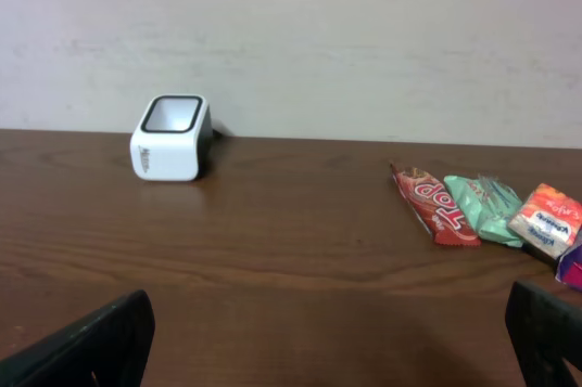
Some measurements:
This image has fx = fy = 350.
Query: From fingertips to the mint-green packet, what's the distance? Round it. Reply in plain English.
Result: Close to 14 inches.
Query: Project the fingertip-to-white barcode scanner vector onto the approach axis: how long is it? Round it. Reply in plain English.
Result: 15 inches more.
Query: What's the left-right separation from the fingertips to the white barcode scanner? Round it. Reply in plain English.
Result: Estimate: 8 inches left.
